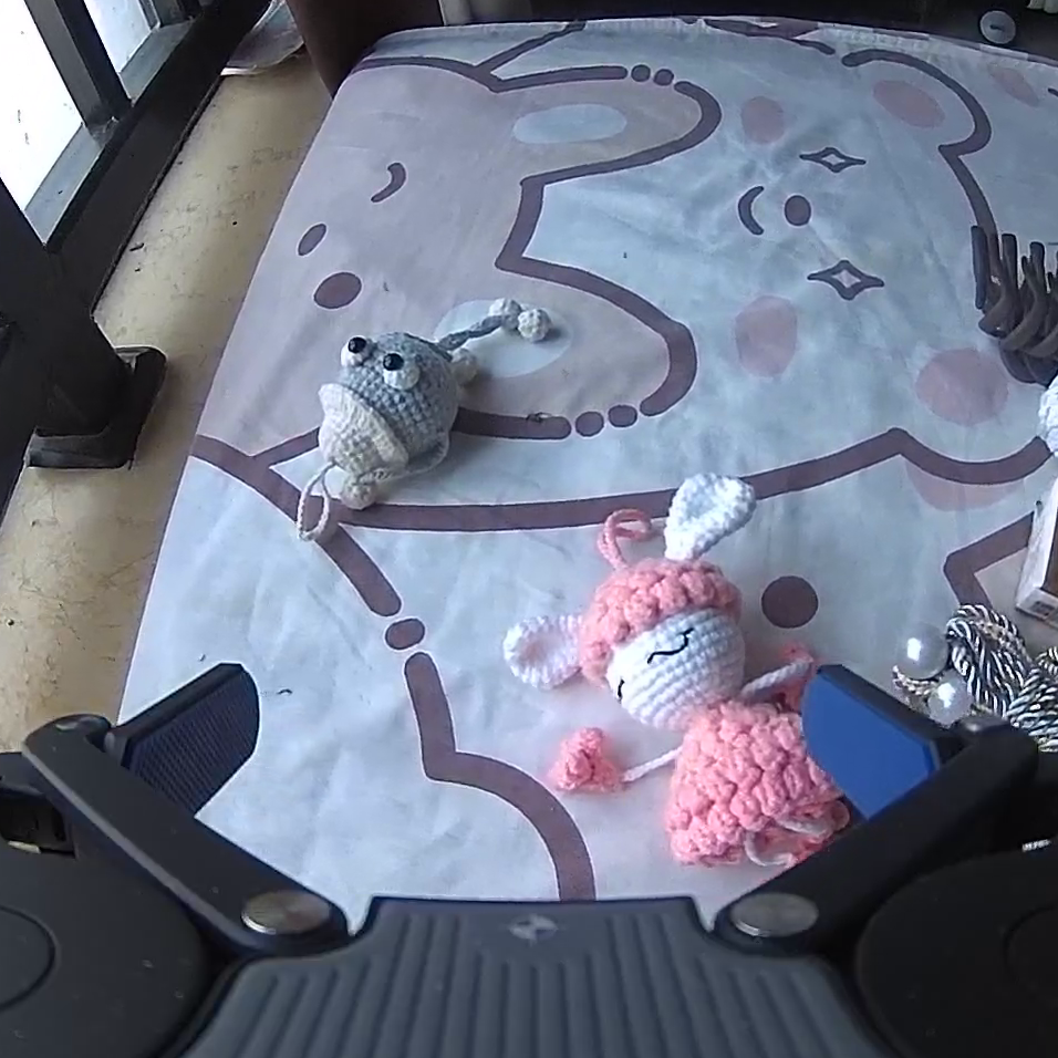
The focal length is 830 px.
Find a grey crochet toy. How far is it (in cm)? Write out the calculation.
Pixel: (394, 398)
Edge pixels: (341, 355), (447, 445)
Size in the image = √((447 - 341)² + (445 - 355)²) = 139 px
Actual size ≈ 5.6 cm
Distance from the camera = focal length × actual size / size in the image = 830 × 5.6 / 139 = 33.4 cm
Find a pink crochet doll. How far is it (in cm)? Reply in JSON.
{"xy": [657, 639], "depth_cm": 24.6}
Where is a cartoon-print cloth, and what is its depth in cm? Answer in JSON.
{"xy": [738, 214], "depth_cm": 40.2}
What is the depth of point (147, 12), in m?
0.488
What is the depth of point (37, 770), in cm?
7.6
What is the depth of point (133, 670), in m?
0.322
